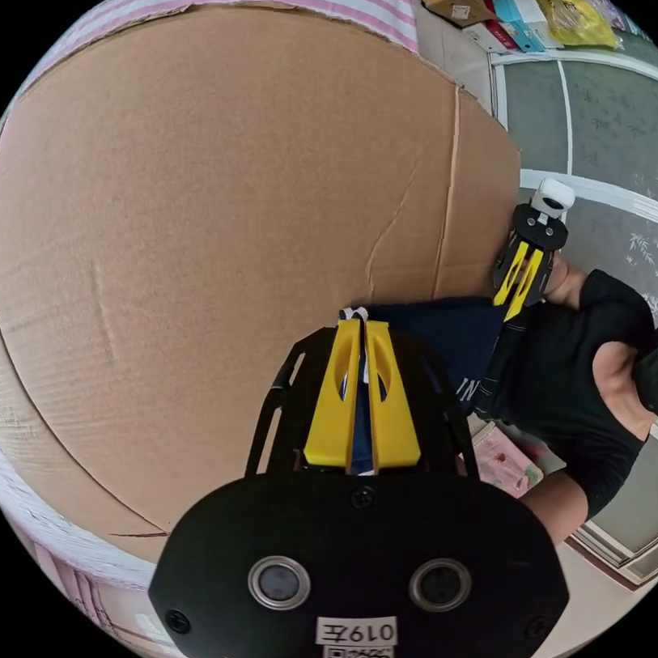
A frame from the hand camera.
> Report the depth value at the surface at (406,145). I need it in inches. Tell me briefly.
The range from the camera to the surface at (406,145) is 6.0 inches.
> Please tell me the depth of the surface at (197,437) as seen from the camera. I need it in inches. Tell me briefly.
The surface at (197,437) sits 7.8 inches from the camera.
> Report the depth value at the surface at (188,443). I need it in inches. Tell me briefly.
Along the camera's viewing axis, the surface at (188,443) is 7.7 inches out.
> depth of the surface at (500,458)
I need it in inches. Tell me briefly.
The camera sees the surface at (500,458) at a depth of 40.9 inches.
